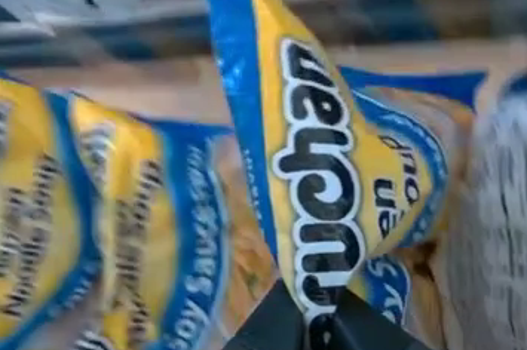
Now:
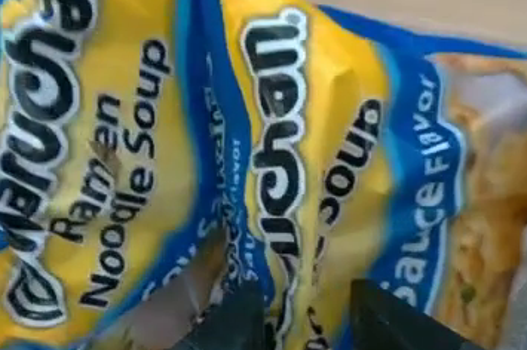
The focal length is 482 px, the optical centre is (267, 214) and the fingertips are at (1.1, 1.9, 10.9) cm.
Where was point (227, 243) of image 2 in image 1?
[109, 275]
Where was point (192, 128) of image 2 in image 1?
[77, 204]
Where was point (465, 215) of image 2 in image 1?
[235, 226]
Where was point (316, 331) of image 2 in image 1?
[137, 305]
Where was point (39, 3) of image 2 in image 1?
out of view
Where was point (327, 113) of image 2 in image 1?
[120, 171]
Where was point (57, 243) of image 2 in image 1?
out of view
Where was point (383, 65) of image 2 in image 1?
[160, 143]
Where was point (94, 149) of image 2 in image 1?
[6, 219]
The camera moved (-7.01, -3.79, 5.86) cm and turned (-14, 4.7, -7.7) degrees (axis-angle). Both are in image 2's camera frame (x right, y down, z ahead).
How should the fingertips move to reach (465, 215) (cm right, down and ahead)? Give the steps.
Same point in image 1: (235, 226)
Lens distortion: small
Corrected for the turn = (235, 226) rotated by (14, -4.7, 7.7) degrees = (200, 99)
Parallax in x = 200 - 465 = -265 px
Pixels from centre = 200 - 267 = -67 px
Depth = (focal length × move right - pixels from centre × move ahead) / parallax = (482 × (-7.01) - (-67) × 5.86) / (-265) = (-3378.82 - (-392.62)) / (-265) = -2986.2 / (-265) = 11.3 cm
Right of the camera = (x - centre x) × depth / focal length = (465 - 267) × 11.3 / 482 = 4.6 cm
Down from the camera = (y - centre y) × depth / focal length = (215 - 214) × 11.3 / 482 = 0.0 cm
Offset = (right, down, depth) - fingertips = (4.6, 0.0, 11.3) - (1.1, 1.9, 10.9) = (3.5, -1.9, 0.4) cm
Is that point where the fingertips would close? maybe
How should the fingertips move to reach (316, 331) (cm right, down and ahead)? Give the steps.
Same point in image 1: (137, 305)
Lens distortion: small
Corrected for the turn = (137, 305) rotated by (14, -4.7, 7.7) degrees = (92, 166)
Parallax in x = 92 - 316 = -224 px
Pixels from centre = 92 - 267 = -175 px
Depth = (focal length × move right - pixels from centre × move ahead) / parallax = (482 × (-7.01) - (-175) × 5.86) / (-224) = (-3378.82 - (-1025.5)) / (-224) = -2353.32 / (-224) = 10.5 cm
Right of the camera = (x - centre x) × depth / focal length = (316 - 267) × 10.5 / 482 = 1.1 cm
Down from the camera = (y - centre y) × depth / focal length = (331 - 214) × 10.5 / 482 = 2.5 cm
Offset = (right, down, depth) - fingertips = (1.1, 2.5, 10.5) - (1.1, 1.9, 10.9) = (0.0, 0.6, -0.4) cm
Is that point where the fingertips would close? yes
